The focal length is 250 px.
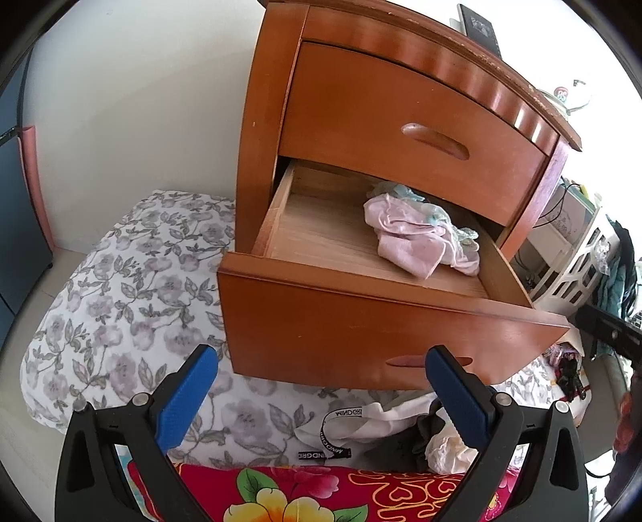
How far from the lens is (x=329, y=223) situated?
36.8cm

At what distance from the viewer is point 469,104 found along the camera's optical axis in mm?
204

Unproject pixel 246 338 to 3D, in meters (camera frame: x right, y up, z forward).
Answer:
(-0.055, -0.048, 0.176)

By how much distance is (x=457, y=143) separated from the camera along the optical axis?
24.5cm

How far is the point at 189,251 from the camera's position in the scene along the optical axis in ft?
1.624

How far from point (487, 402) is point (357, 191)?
1.294 feet

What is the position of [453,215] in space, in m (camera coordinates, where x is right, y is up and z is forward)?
(0.262, 0.117, 0.422)

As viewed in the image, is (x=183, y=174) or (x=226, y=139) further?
(x=183, y=174)

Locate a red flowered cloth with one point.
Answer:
[301,498]

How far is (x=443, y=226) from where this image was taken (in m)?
0.294

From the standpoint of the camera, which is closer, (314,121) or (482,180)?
(314,121)

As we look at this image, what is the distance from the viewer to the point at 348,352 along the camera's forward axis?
0.186 meters

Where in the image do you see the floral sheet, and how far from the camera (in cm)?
[120,305], 35.4 cm

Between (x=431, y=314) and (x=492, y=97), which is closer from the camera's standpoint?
(x=431, y=314)

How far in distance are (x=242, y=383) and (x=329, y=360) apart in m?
0.205

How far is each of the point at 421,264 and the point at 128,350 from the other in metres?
0.472

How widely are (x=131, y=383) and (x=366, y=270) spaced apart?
0.394 m

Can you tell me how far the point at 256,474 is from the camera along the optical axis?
0.524ft

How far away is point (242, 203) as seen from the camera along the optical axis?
31.0cm
